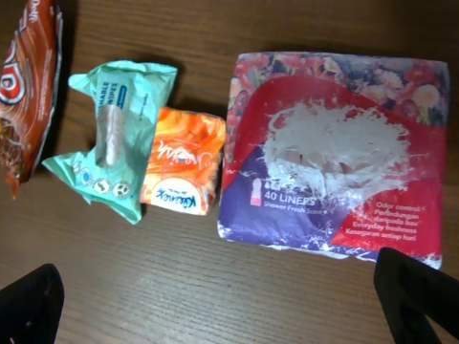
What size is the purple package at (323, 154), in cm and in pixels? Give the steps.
Actual size ~ 12.5 cm
Edge pixels: (225, 146), (443, 164)
Apparent size = sqrt((443 - 225)**2 + (164 - 146)**2) = 219 px
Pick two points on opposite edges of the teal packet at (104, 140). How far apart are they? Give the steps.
Actual size ~ 11.1 cm
Edge pixels: (89, 203), (124, 61)
Apparent size = sqrt((124 - 89)**2 + (203 - 61)**2) = 146 px
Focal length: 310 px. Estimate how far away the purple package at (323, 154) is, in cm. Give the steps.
Depth = focal length * actual size / apparent size = 310 * 12.5 / 219 = 17.7 cm
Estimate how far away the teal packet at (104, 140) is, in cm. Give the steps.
Depth = focal length * actual size / apparent size = 310 * 11.1 / 146 = 23.6 cm
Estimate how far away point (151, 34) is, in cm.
26.4
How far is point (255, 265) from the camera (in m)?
0.243
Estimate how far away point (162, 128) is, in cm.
22.4
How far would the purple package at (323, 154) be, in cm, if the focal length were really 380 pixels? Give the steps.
Depth = focal length * actual size / apparent size = 380 * 12.5 / 219 = 21.7 cm
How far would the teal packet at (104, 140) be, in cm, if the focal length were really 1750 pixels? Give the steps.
Depth = focal length * actual size / apparent size = 1750 * 11.1 / 146 = 133.0 cm
